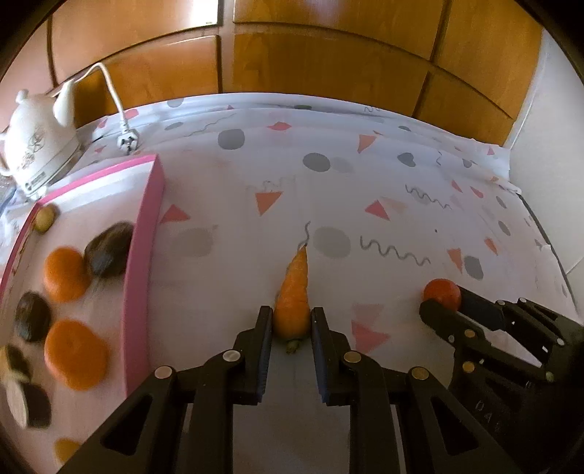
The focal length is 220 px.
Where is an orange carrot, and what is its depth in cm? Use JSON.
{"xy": [292, 310], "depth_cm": 11.2}
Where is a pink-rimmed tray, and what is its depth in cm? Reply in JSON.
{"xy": [124, 191], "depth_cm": 17.3}
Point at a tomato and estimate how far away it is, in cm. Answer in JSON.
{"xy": [442, 290], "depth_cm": 12.8}
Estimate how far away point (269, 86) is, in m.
0.307
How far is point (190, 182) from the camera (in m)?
0.190
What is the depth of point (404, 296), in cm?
14.9
